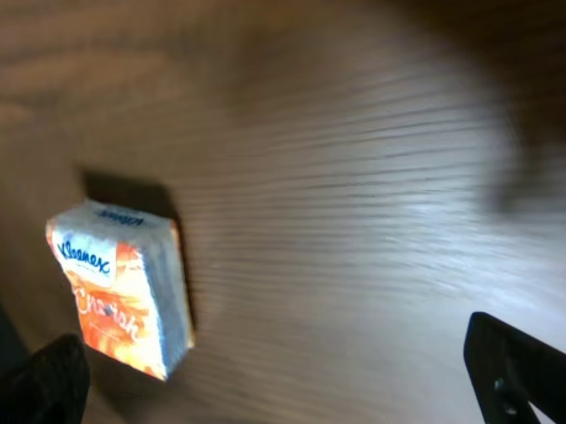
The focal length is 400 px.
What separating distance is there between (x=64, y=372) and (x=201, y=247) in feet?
0.295

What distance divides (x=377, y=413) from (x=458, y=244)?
0.091 meters

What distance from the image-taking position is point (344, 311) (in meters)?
0.150

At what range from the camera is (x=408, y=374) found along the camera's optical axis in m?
0.153

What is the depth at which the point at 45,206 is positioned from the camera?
7.86 inches

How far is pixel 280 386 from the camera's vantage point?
18.9 centimetres

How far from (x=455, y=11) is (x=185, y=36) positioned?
78 mm

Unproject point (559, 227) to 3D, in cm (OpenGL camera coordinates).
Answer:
(7.2, -0.4, -10.7)

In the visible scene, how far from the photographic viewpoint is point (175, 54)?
0.129m

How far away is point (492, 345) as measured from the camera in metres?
0.081

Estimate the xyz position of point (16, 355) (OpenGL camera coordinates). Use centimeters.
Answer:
(-20.4, -11.0, -29.5)

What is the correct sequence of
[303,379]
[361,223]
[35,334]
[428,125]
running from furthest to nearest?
[35,334]
[303,379]
[361,223]
[428,125]

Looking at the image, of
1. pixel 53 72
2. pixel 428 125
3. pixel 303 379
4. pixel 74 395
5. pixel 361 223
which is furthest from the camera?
pixel 303 379

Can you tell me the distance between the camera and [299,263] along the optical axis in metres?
0.149

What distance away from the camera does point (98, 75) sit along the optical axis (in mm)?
146

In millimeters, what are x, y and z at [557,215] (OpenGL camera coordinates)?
(71, -1, -105)

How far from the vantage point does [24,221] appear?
21.5 centimetres

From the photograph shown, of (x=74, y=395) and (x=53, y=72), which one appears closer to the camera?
(x=74, y=395)

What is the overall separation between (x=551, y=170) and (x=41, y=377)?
0.399 feet

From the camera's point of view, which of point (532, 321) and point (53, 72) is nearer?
point (532, 321)

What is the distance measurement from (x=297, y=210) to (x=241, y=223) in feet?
0.083

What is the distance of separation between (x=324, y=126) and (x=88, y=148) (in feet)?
0.349

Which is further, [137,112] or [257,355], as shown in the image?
[257,355]
